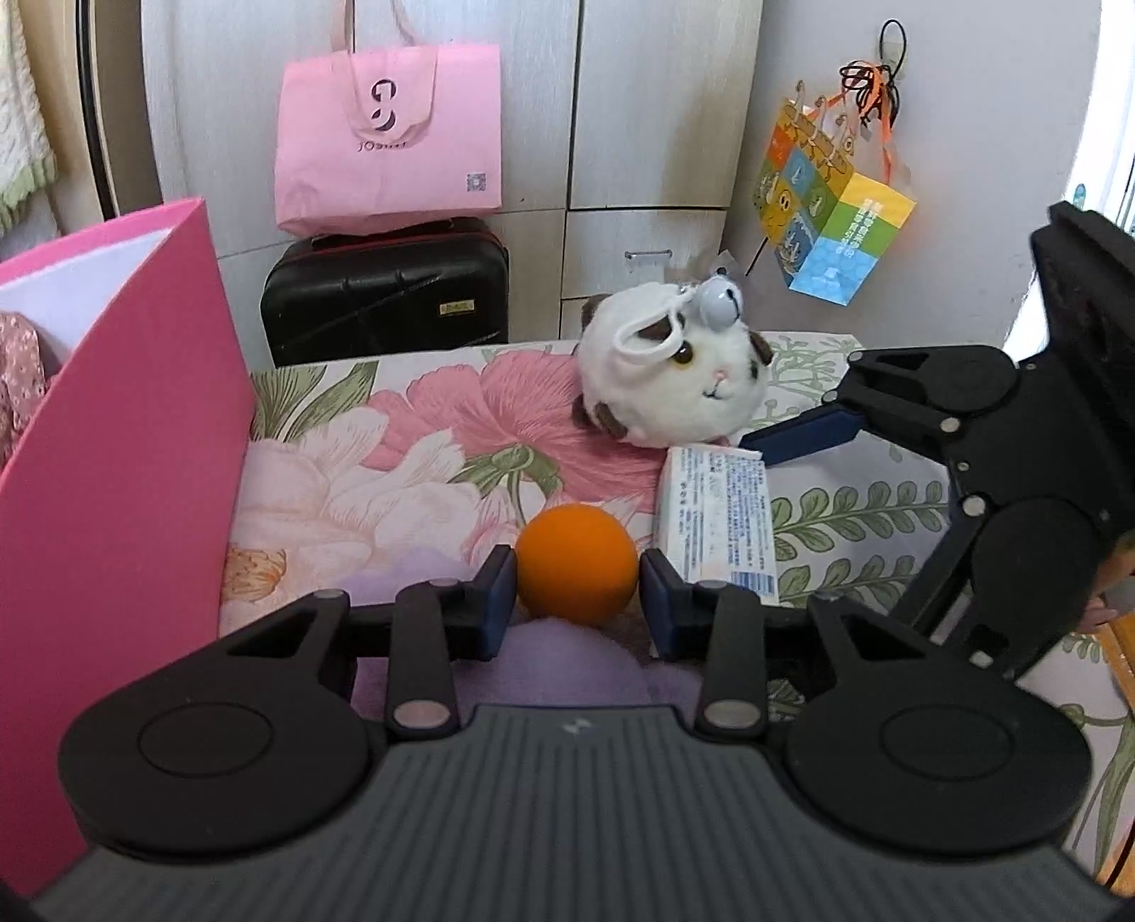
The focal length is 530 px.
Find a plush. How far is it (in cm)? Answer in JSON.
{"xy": [673, 376], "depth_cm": 18.9}
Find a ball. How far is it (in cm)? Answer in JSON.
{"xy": [576, 563], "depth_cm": 14.3}
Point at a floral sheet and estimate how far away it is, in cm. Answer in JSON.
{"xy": [398, 454], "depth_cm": 21.8}
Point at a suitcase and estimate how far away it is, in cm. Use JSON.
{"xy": [386, 297], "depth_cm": 64.4}
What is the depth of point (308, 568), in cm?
17.2
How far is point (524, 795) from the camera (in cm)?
4.4
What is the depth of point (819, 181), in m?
0.568
